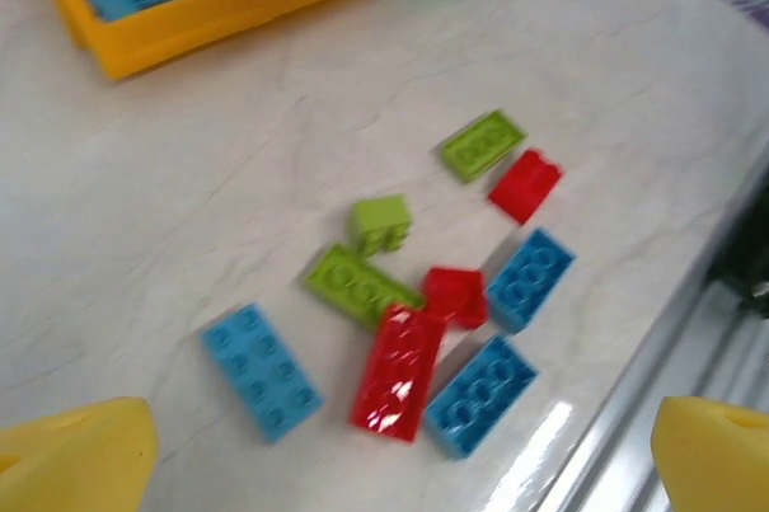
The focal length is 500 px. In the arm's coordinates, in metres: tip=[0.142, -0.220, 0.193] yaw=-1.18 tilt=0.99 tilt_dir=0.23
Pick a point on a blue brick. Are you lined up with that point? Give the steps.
Blue brick: at (261, 367)
Where the gripper would land if it went straight down: (316, 483)
Offset right in the picture ≈ -0.032 m
Offset up in the picture ≈ 0.050 m
Picture right, in the arm's axes = (cos(yaw), sin(yaw)) = (cos(-1.18), sin(-1.18)) = (0.381, -0.925)
Picture up, in the arm's axes = (-sin(yaw), cos(yaw)) = (0.925, 0.381)
Move = offset right × picture right + offset up × picture up = -0.032 × (0.381, -0.925) + 0.050 × (0.925, 0.381) = (0.034, 0.049) m
New position = tip + move = (0.142, -0.220) + (0.034, 0.049) = (0.176, -0.171) m
Length of the move = √(0.034² + 0.049²) = 0.060 m
Lined up (within 0.02 m)? 0.060 ≥ 0.02, so no
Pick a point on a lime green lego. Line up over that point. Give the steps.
Lime green lego: at (487, 141)
Where the gripper would land if it went straight down: (316, 483)
Offset right in the picture ≈ 0.104 m
Offset up in the picture ≈ 0.222 m
Picture right, in the arm's axes = (cos(yaw), sin(yaw)) = (cos(-1.18), sin(-1.18)) = (0.381, -0.925)
Picture up, in the arm's axes = (-sin(yaw), cos(yaw)) = (0.925, 0.381)
Move = offset right × picture right + offset up × picture up = 0.104 × (0.381, -0.925) + 0.222 × (0.925, 0.381) = (0.245, -0.012) m
New position = tip + move = (0.142, -0.220) + (0.245, -0.012) = (0.387, -0.232) m
Length of the move = √(0.245² + (-0.012)²) = 0.245 m
Lined up before moving (within 0.02 m)? 0.245 ≥ 0.02, so no
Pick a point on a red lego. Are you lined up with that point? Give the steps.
Red lego: at (531, 177)
Where the gripper would land if it went straight down: (316, 483)
Offset right in the picture ≈ 0.129 m
Offset up in the picture ≈ 0.188 m
Picture right, in the arm's axes = (cos(yaw), sin(yaw)) = (cos(-1.18), sin(-1.18)) = (0.381, -0.925)
Picture up, in the arm's axes = (-sin(yaw), cos(yaw)) = (0.925, 0.381)
Move = offset right × picture right + offset up × picture up = 0.129 × (0.381, -0.925) + 0.188 × (0.925, 0.381) = (0.223, -0.048) m
New position = tip + move = (0.142, -0.220) + (0.223, -0.048) = (0.365, -0.268) m
Length of the move = √(0.223² + (-0.048)²) = 0.228 m
Lined up (within 0.02 m)? 0.228 ≥ 0.02, so no
